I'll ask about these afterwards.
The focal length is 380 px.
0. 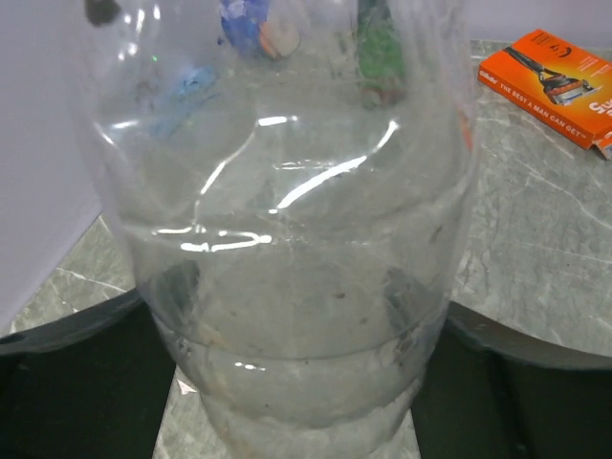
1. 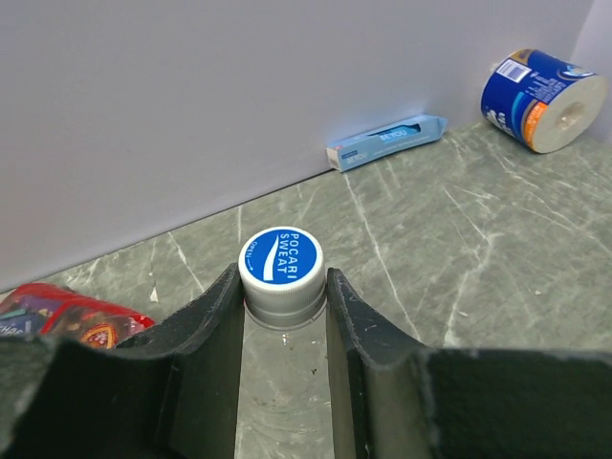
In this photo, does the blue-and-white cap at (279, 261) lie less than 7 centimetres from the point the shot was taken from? nope
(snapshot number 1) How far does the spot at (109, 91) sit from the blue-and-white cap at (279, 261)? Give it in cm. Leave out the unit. 31.4
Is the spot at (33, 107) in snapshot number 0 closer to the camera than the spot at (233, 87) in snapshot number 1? nope
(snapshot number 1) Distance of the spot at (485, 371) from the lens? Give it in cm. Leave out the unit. 3.3
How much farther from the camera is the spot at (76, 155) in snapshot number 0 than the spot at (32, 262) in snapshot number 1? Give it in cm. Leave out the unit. 9.4
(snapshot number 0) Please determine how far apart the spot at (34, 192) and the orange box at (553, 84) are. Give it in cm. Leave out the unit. 66.9
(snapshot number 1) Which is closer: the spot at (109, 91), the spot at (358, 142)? spot at (109, 91)
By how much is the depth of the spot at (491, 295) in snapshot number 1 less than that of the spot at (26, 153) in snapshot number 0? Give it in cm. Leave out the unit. 11.4
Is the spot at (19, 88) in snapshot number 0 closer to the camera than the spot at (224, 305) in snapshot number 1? nope
